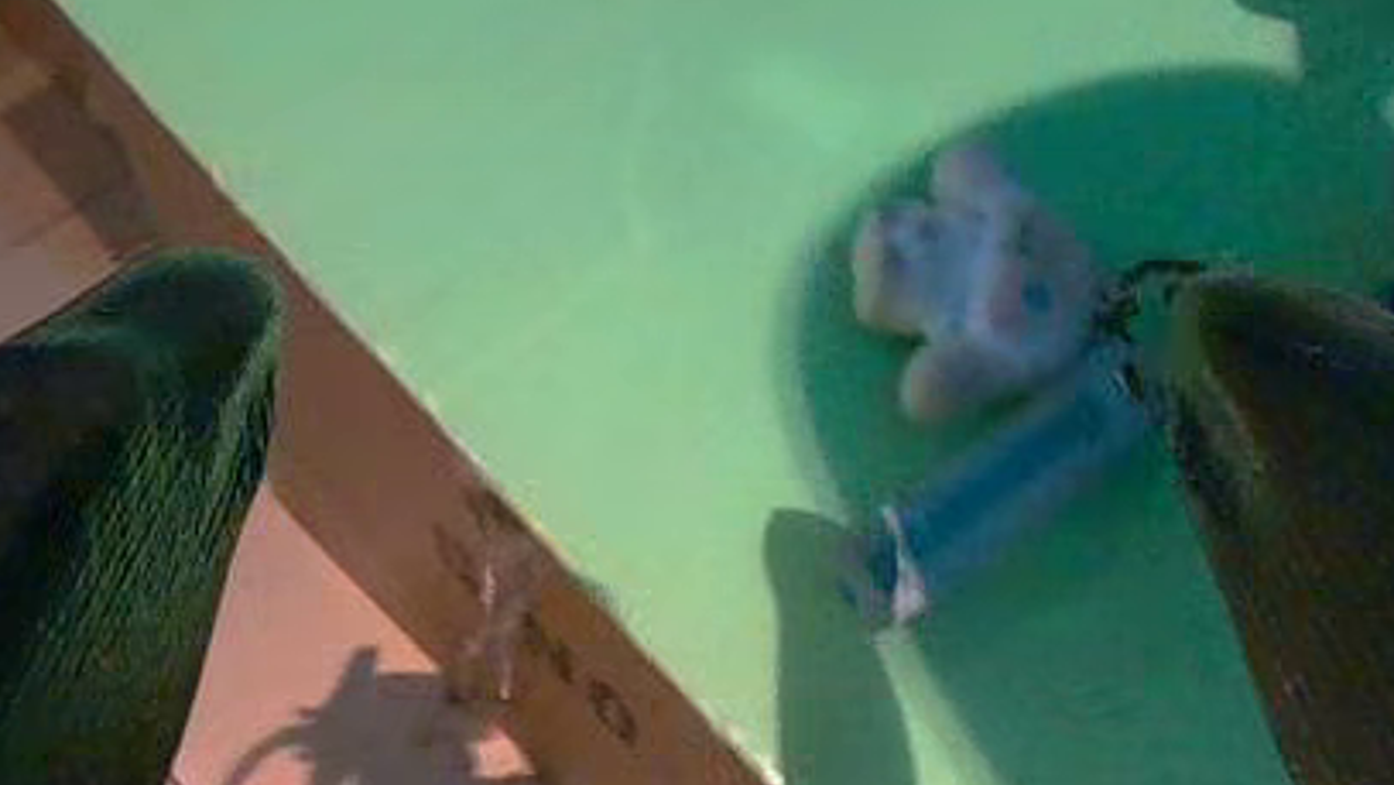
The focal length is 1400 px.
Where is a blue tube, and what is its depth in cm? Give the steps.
Location: (1018, 478)
Edge pixels: (851, 602), (1129, 390)
Size in pixels = √((1129 - 851)² + (602 - 390)²) = 350 px
Physical size ≈ 5.5 cm
Depth = focal length · physical size / size in pixels = 1400 · 5.5 / 350 = 22.0 cm
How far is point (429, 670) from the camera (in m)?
0.759
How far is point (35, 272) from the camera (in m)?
0.862
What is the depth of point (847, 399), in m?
0.228
